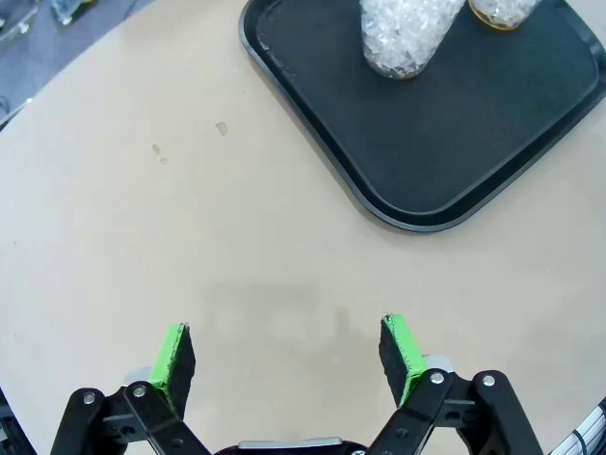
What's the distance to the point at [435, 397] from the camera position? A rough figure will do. roughly 0.09 m
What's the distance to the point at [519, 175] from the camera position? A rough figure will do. roughly 0.23 m
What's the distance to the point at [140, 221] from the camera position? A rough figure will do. roughly 0.26 m
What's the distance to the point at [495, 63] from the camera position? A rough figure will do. roughly 0.25 m
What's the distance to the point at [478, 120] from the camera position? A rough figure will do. roughly 0.25 m
